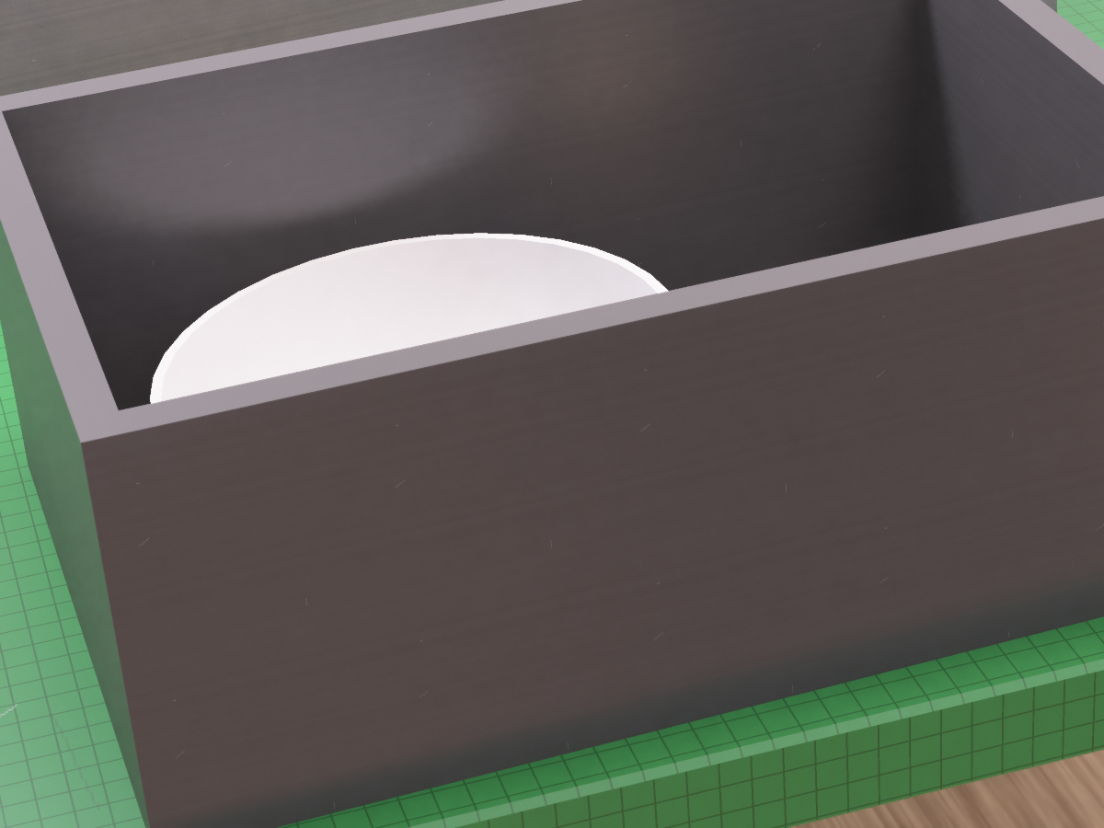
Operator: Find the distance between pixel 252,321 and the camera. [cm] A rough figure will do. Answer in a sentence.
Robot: I'd say 83 centimetres.
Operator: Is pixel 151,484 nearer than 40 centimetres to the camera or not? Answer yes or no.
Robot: No
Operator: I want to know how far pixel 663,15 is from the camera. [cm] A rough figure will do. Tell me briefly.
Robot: 86 centimetres, roughly.
